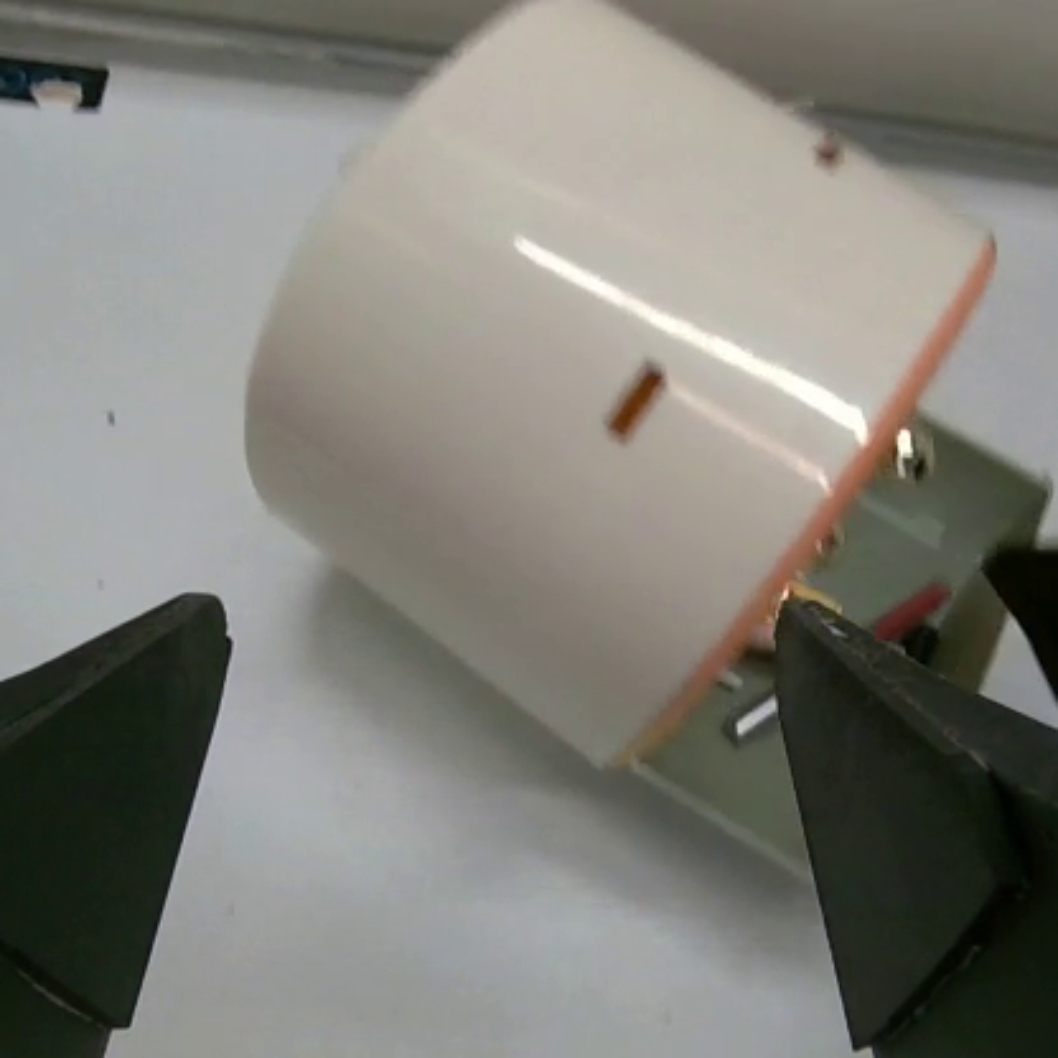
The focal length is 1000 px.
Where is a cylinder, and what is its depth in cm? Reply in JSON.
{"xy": [497, 476], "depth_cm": 28.2}
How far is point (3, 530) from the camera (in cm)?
47.9
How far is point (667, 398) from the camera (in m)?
0.27
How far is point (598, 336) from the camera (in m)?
0.27
